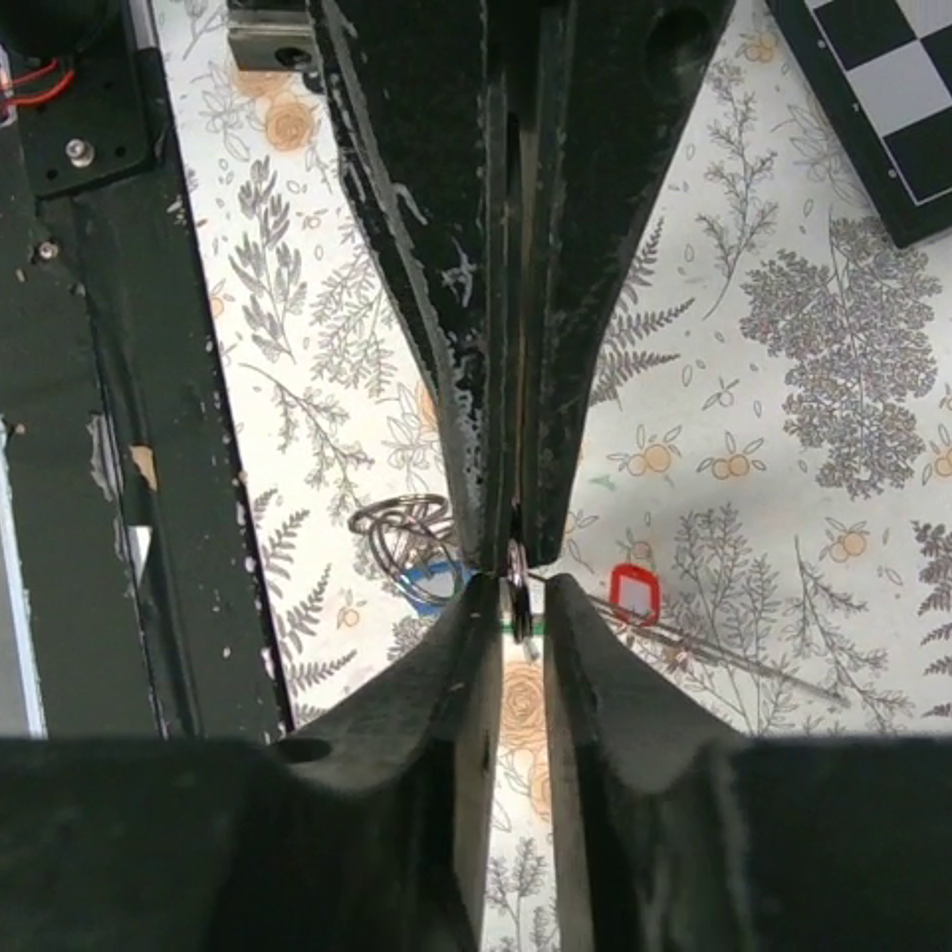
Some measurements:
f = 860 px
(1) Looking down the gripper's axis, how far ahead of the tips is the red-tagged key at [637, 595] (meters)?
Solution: The red-tagged key at [637, 595]: 0.130 meters.
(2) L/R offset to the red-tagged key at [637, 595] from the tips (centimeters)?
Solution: Approximately 5.1 centimeters to the right.
